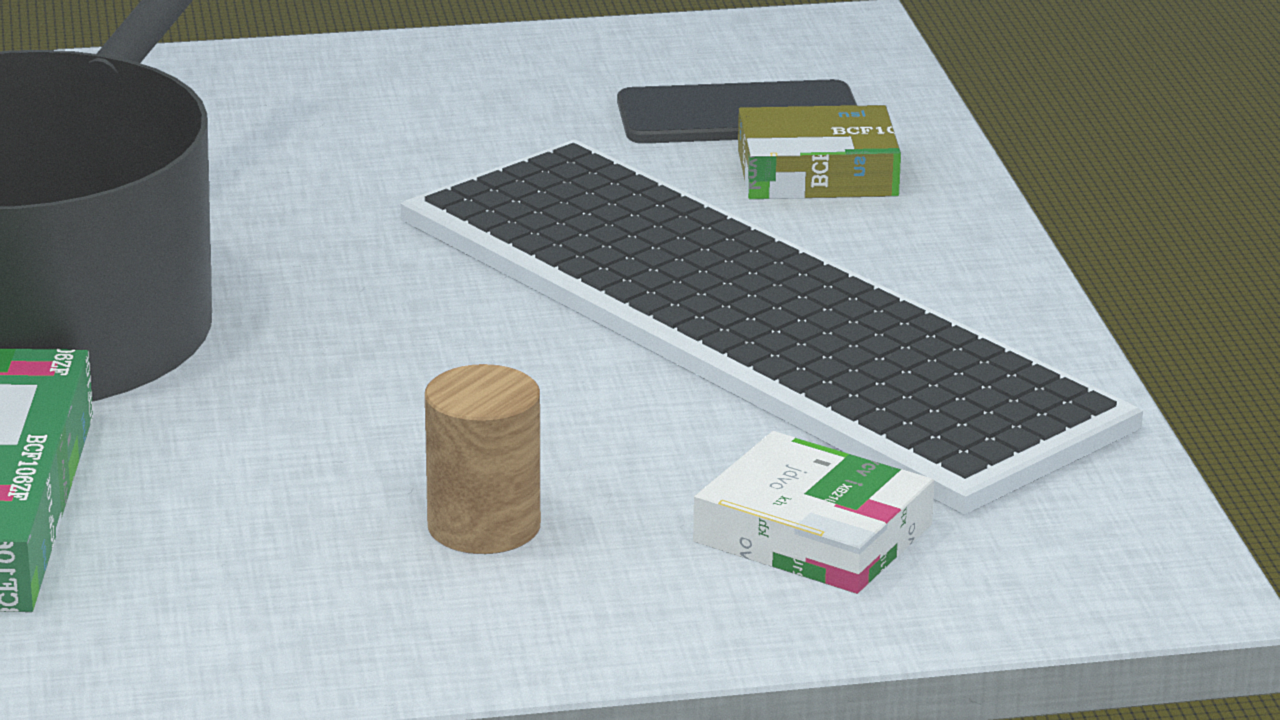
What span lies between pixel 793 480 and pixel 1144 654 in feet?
0.630

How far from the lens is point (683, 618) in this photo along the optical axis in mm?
1641

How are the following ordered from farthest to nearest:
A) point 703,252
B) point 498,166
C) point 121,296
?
point 498,166 → point 703,252 → point 121,296

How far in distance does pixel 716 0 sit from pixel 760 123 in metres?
1.987

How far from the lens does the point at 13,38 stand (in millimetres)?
3915

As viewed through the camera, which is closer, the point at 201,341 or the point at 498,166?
the point at 201,341

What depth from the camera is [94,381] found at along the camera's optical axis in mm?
1813

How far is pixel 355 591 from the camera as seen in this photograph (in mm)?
1659

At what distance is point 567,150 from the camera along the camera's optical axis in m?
2.053

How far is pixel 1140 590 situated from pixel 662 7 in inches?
94.78

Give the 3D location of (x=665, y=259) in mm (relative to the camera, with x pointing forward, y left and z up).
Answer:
(1930, -14, 54)

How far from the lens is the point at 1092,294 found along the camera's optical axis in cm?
339.0

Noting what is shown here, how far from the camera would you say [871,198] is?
80.31 inches

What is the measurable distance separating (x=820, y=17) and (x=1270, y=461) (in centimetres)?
98.8

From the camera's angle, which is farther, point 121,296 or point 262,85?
point 262,85

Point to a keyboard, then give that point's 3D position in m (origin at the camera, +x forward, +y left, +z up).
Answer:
(776, 323), at (1.865, -0.071, 0.019)

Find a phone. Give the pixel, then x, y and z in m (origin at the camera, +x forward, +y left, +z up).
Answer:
[715,107], at (2.130, -0.045, 0.151)

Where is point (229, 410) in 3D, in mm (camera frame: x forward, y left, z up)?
(1811, 209, -26)

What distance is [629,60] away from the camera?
2213 mm
